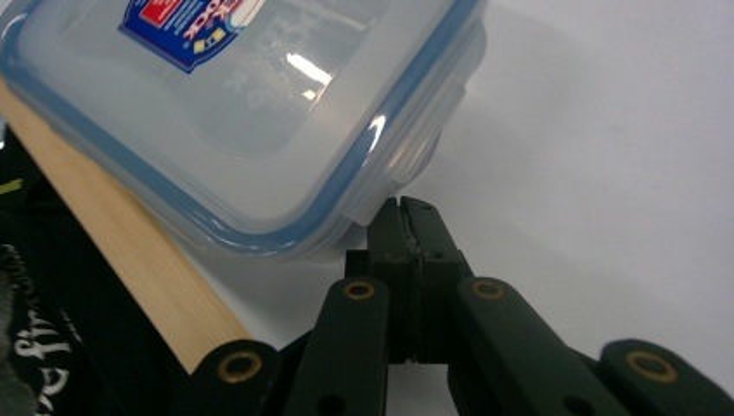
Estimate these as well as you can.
> Can you tell me which is farther away, point (90, 59) or point (534, 59)?
Point (534, 59)
> Where along the depth axis is point (572, 201), counting from the camera?
0.152 m
> How far from the camera would you say point (605, 113) is?
0.160 m
> What's the camera's distance to point (665, 243)?
0.141 m
> Tell me how far it is between point (442, 80) and point (90, 59).
0.117 m
> I'd like the distance from the camera to point (528, 271).
0.147 m
> I need the actual distance from point (528, 271) to point (572, 201), not the on-screen one.
0.034 m
